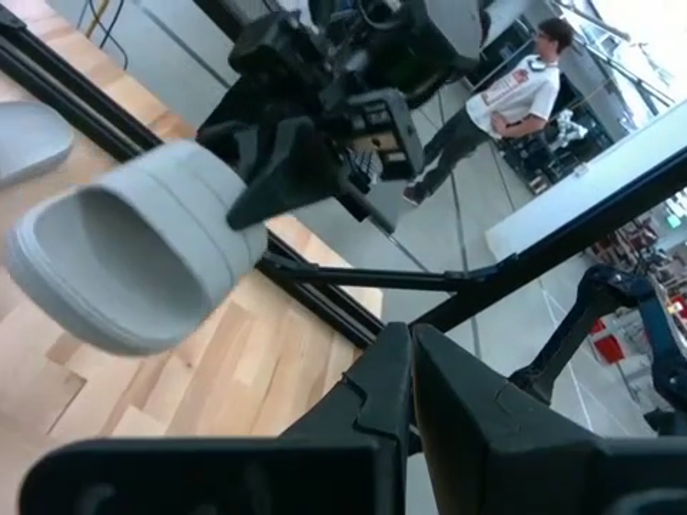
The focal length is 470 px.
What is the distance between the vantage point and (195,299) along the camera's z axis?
0.269m

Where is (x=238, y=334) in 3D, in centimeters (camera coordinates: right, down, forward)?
(-13.7, 10.1, 61.5)

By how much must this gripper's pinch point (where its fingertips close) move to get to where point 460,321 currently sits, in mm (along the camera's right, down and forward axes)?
(161, 76, 584)

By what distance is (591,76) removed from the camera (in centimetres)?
451.7

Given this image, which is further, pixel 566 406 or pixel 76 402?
pixel 566 406

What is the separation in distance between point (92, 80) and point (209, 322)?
1.309 feet

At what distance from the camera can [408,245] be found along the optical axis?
307.3 centimetres

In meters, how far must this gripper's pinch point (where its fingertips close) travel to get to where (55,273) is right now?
0.188

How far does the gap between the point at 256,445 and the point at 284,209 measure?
0.278 metres

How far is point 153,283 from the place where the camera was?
10.24 inches

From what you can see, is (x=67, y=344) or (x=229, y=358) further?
(x=229, y=358)

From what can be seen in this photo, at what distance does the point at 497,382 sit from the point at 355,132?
0.237 meters

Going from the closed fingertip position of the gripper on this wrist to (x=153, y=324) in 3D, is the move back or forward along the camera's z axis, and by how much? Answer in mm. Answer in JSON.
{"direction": "forward", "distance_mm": 142}

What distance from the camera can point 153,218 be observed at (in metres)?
0.255

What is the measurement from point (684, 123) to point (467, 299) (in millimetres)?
3589

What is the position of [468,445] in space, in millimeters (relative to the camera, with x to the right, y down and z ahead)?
(17, 26, 63)

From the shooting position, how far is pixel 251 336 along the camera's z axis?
629mm

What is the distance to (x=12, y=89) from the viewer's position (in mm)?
592

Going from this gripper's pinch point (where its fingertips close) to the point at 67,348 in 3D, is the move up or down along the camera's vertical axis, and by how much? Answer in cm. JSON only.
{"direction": "down", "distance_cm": 6.8}

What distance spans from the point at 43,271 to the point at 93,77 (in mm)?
586

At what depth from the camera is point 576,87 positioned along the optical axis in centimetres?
460.5

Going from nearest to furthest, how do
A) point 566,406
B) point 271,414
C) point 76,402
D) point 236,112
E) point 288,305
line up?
point 76,402 → point 271,414 → point 288,305 → point 236,112 → point 566,406

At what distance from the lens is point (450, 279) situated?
0.671 meters

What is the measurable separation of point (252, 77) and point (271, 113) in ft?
0.089

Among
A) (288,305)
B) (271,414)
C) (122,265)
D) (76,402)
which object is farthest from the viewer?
(288,305)

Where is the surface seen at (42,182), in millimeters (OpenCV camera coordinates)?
(-342, -85, 543)

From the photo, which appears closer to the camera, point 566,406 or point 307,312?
point 307,312
